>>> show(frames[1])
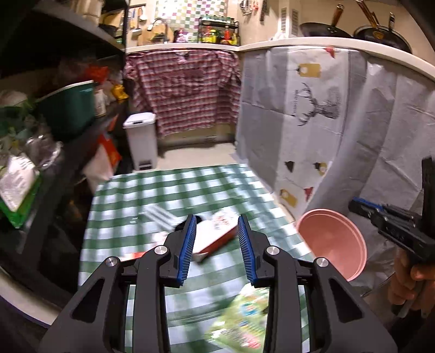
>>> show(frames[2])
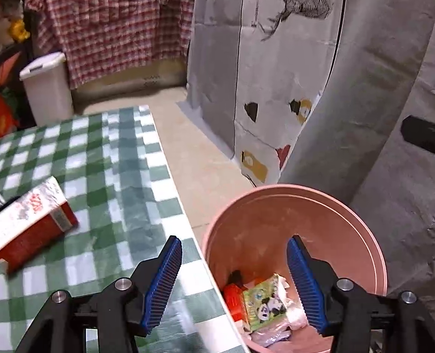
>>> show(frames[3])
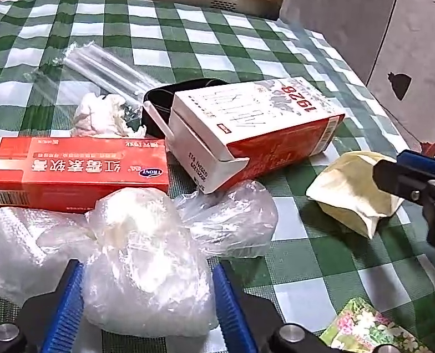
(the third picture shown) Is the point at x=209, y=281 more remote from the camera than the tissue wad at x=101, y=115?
nope
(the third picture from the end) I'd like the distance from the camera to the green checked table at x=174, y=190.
43.6 cm
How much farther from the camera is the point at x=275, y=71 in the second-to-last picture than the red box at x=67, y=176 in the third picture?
33.0 cm
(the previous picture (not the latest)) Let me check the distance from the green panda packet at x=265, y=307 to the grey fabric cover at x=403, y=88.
41.3 cm
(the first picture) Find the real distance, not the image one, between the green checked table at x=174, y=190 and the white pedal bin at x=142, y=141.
65.9 cm
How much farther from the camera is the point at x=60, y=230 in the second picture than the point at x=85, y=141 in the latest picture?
3.2 cm
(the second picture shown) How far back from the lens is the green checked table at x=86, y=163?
29.0 cm
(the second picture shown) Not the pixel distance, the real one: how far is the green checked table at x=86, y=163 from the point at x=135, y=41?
91.8 cm
